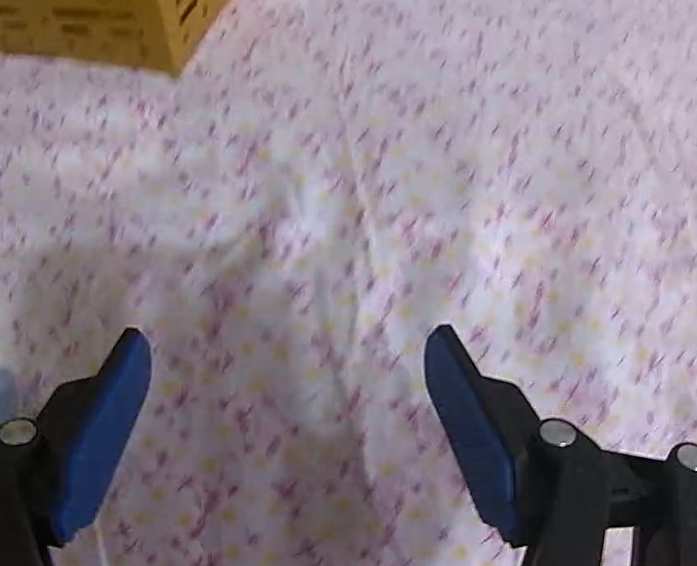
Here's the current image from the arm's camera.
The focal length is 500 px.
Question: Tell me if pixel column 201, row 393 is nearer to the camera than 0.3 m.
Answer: Yes.

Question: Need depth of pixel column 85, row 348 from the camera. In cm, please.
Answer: 15.6

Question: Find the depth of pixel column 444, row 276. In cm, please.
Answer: 17.3

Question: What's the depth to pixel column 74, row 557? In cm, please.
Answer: 12.7

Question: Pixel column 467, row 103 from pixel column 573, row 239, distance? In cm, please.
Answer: 7.5

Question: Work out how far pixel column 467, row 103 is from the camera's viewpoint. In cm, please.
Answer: 20.6

